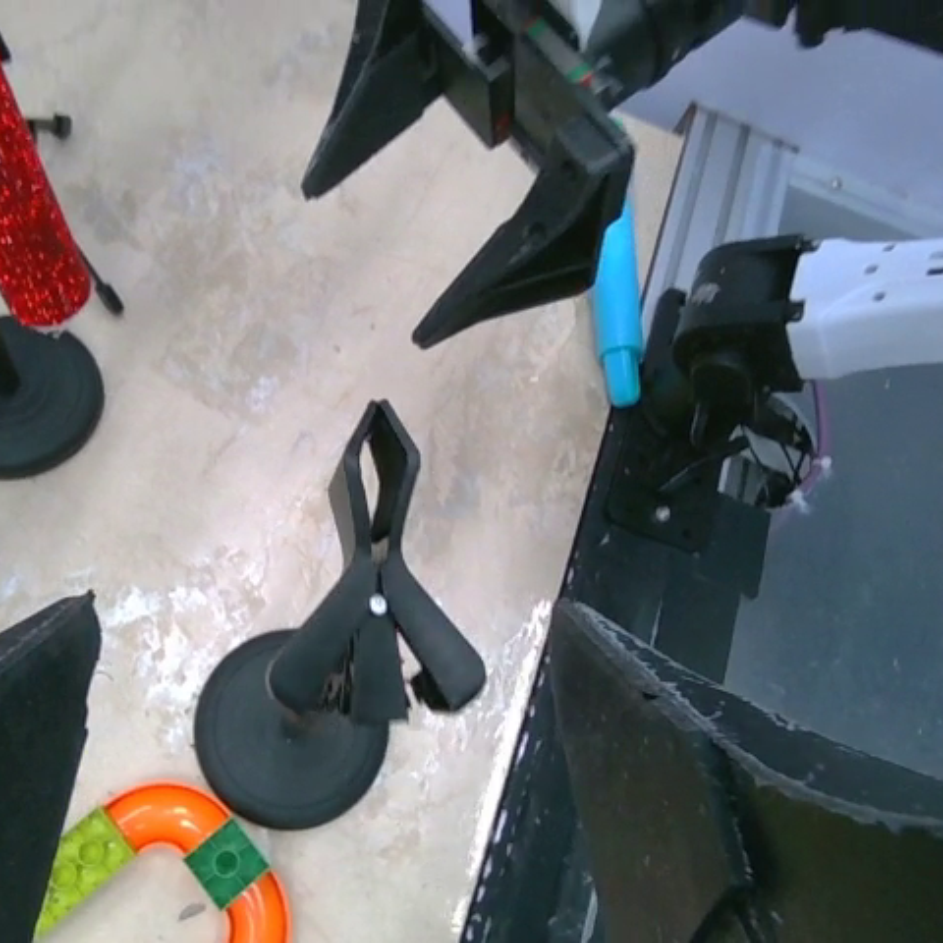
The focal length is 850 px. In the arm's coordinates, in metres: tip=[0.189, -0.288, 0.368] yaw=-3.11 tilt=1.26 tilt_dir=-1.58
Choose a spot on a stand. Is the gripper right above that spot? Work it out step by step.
Stand: at (305, 688)
Going straight down, the gripper lands at: (303, 672)
Error right in the image ~ 0.000 m
Error up in the image ~ -0.003 m
Image right, in the arm's axes = (cos(yaw), sin(yaw)) = (cos(-3.11), sin(-3.11)) = (-1.000, -0.032)
Image up, in the arm's axes = (-sin(yaw), cos(yaw)) = (0.032, -1.000)
Move = error right * image right + error up * image up = 0.000 * (-1.000, -0.032) + (-0.003) * (0.032, -1.000) = (0.000, 0.003) m
Target = tip + move = (0.189, -0.288) + (0.000, 0.003) = (0.189, -0.285) m
Distance to move = sqrt(0.000**2 + 0.003**2) = 0.003 m
Lined up (within 0.02 m)? 0.003 < 0.02, so yes
